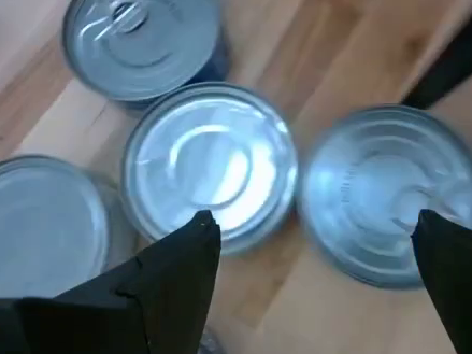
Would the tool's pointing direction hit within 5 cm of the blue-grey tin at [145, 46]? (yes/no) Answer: no
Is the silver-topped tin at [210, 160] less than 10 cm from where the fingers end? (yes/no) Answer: yes
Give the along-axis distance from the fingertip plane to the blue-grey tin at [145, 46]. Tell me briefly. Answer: 10.1 cm ahead.
